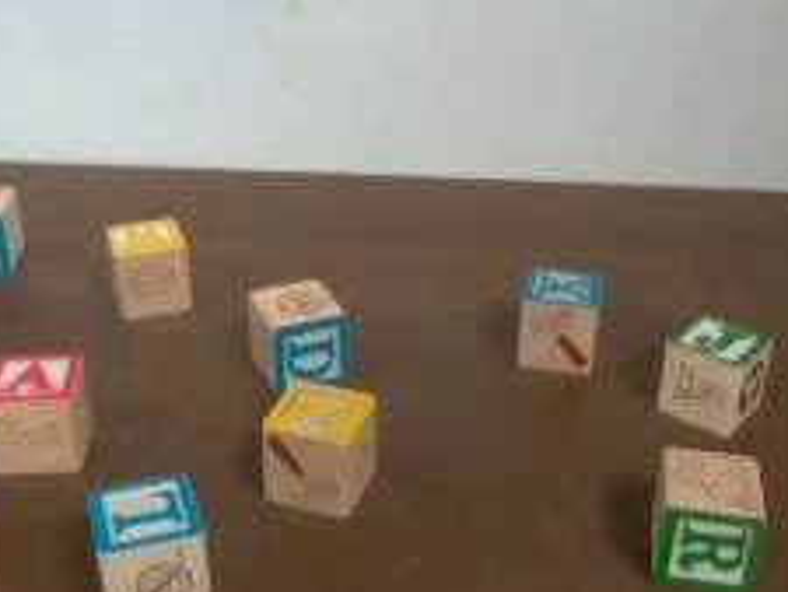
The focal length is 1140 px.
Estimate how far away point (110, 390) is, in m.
0.439
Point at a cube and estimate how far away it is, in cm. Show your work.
Location: (145, 513)
Opposite edges: (100, 561), (203, 543)
Size in pixels = √((203 − 100)² + (561 − 543)²) = 105 px
True size ≈ 2.9 cm
Distance = focal length × true size / size in pixels = 1140 × 2.9 / 105 = 31.5 cm
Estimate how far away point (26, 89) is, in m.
0.611
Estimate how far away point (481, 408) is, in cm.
43.5
